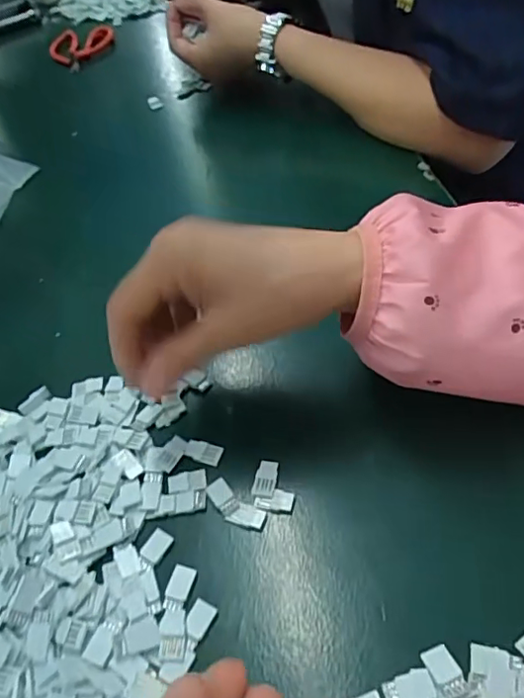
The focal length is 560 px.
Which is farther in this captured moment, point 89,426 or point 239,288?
point 89,426

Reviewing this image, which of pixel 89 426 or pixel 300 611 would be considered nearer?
pixel 300 611

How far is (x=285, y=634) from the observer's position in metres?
0.26

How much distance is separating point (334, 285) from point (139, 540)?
0.17 meters

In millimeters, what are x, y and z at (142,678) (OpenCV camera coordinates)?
(-52, 145, 246)

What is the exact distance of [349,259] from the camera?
10.45 inches

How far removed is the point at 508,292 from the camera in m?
0.26

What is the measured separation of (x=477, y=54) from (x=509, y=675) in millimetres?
403

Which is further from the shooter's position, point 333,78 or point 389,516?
point 333,78

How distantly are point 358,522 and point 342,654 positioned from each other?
0.07 m

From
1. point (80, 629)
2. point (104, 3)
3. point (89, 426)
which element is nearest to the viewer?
point (80, 629)

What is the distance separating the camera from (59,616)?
0.862 ft

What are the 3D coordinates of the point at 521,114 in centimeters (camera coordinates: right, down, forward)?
(20.0, -18.1, 43.3)

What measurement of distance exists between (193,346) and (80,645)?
14.5 cm

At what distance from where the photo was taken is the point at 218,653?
0.834ft

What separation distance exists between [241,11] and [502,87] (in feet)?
0.84

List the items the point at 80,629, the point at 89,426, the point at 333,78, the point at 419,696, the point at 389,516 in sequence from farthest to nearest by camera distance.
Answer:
the point at 333,78 > the point at 89,426 > the point at 389,516 > the point at 80,629 > the point at 419,696

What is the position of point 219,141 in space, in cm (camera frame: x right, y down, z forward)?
(-4.4, -21.9, 59.3)

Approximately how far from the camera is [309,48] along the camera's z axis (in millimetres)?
508

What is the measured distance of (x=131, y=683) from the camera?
245mm

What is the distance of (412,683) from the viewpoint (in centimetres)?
23.5

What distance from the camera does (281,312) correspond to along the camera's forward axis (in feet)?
0.86

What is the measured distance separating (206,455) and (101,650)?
109mm
